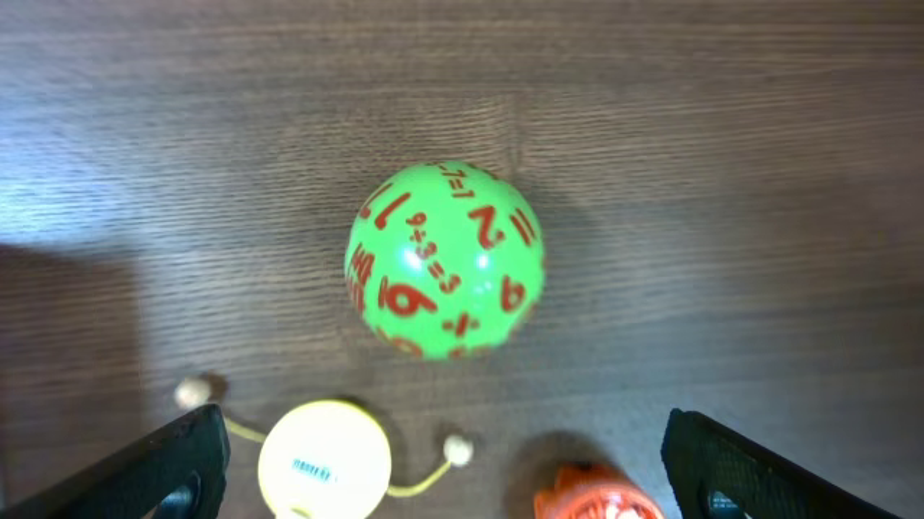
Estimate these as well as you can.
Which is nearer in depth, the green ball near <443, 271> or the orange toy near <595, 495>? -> The green ball is in front.
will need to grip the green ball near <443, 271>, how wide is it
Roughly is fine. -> Around 6 cm across.
